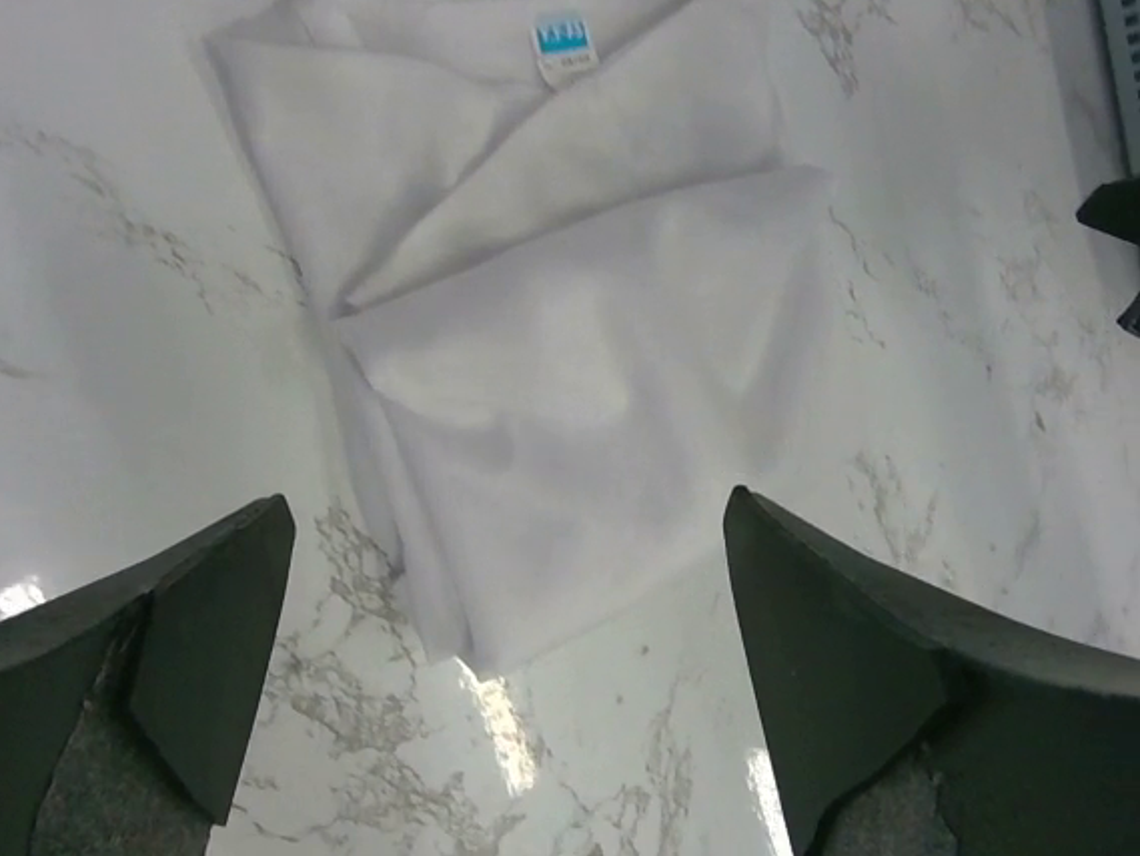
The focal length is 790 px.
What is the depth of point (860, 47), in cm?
38.0
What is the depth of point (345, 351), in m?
0.261
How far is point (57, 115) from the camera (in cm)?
23.4
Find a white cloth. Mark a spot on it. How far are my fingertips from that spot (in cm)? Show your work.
Where the fingertips would meet: at (503, 512), depth ≈ 14.9 cm
White cloth: at (555, 281), depth ≈ 27.2 cm
Ahead = object depth - fingertip depth = 27.2 - 14.9 = 12.3 cm
Right of the fingertips ≈ 1.7 cm
Down from the fingertips ≈ -6.4 cm
Distance = √(ahead² + right² + down²) = √(12.3² + 1.7² + (-6.4)²) = 14.0 cm
